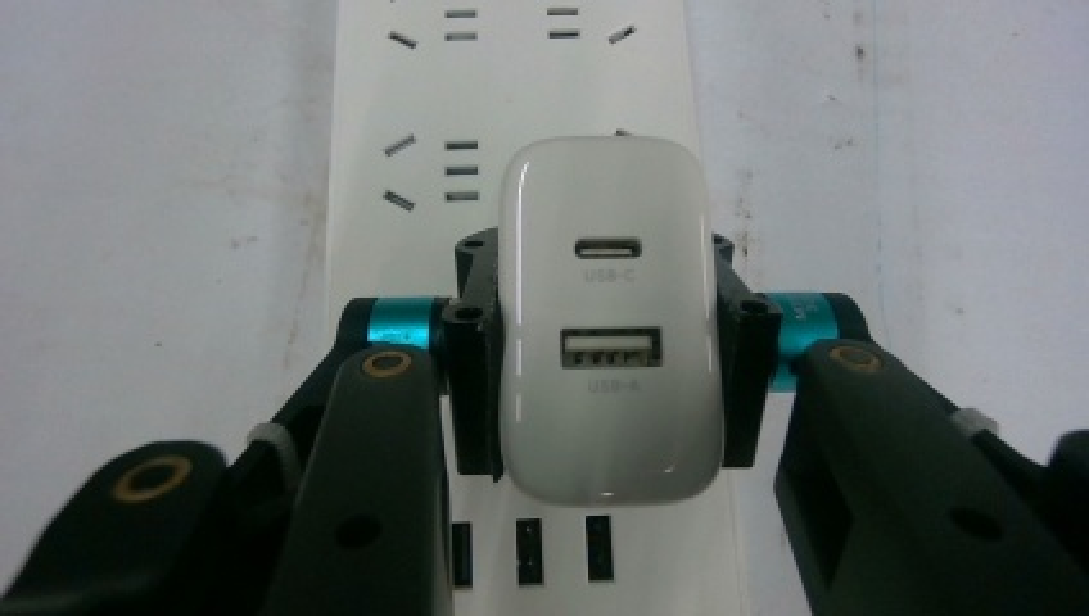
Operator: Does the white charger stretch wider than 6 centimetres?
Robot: No.
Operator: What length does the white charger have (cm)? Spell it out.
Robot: Six centimetres.
